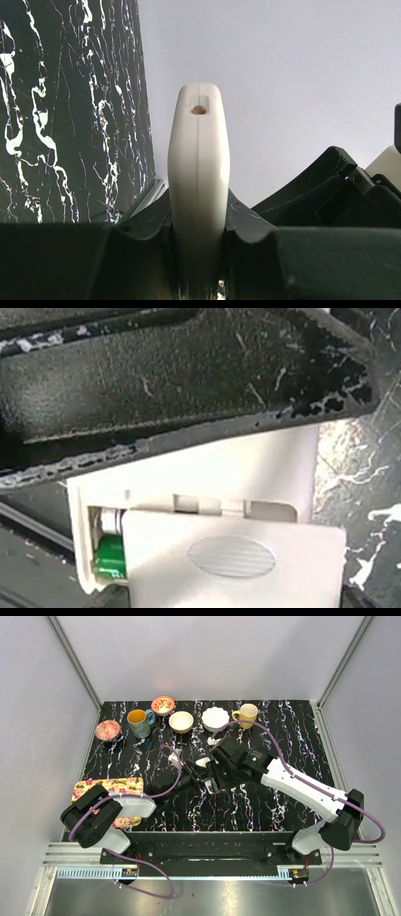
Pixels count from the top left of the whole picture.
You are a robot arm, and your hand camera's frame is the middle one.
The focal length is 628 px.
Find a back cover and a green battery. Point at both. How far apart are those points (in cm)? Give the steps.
Back cover: at (235, 562), depth ≈ 13.5 cm
Green battery: at (111, 557), depth ≈ 14.3 cm
Gap in the image plane ≈ 2.9 cm
Depth gap = 14.3 - 13.5 = 0.8 cm
Distance = √(gap in the image plane² + depth gap²) = √(2.9² + 0.8²) = 3.0 cm
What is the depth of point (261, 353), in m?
0.108
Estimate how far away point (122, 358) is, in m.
0.110
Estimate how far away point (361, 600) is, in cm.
13.1
